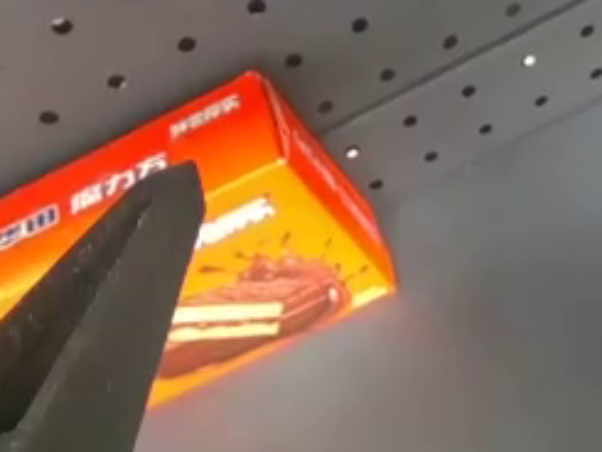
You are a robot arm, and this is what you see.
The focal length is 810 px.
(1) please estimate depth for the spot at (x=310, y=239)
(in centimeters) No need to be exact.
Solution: 28 centimeters
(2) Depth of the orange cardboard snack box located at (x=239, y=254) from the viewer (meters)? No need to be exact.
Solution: 0.28 meters
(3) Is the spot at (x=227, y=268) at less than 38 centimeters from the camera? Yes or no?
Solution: yes
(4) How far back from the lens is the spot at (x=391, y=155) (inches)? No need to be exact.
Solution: 13 inches
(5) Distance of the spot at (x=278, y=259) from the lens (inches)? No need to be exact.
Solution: 11 inches
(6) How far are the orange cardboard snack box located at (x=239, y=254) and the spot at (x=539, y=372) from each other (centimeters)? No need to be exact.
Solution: 11 centimeters
